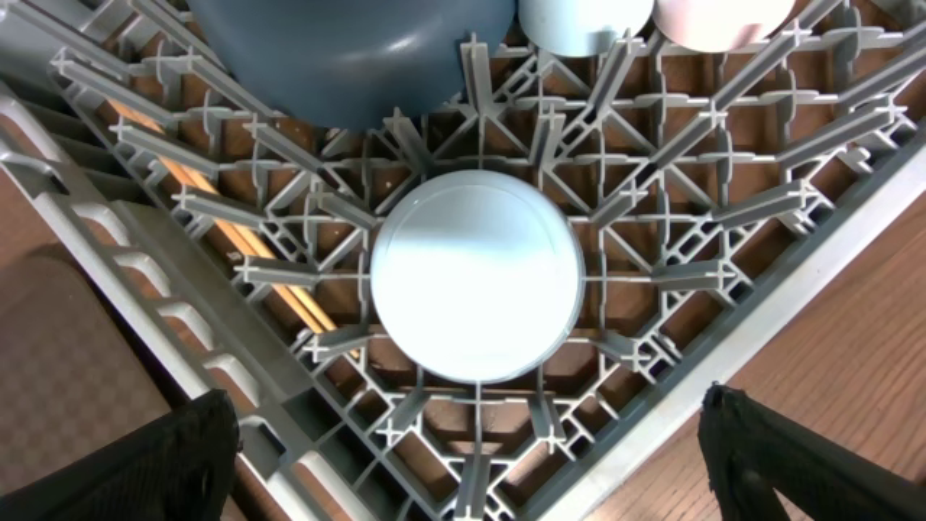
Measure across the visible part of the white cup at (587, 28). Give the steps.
True span ≈ 6.4 cm
Opposite edges: (523, 28), (641, 28)
Apparent span = 641 − 523 = 118 px
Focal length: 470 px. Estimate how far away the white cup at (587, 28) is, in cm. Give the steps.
Distance = focal length × true span / apparent span = 470 × 6.4 / 118 = 25.5 cm
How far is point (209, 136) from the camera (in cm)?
32.7
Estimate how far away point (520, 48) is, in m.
0.31
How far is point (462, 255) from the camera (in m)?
0.22
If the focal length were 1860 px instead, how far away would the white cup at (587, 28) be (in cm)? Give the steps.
Distance = focal length × true span / apparent span = 1860 × 6.4 / 118 = 100.9 cm
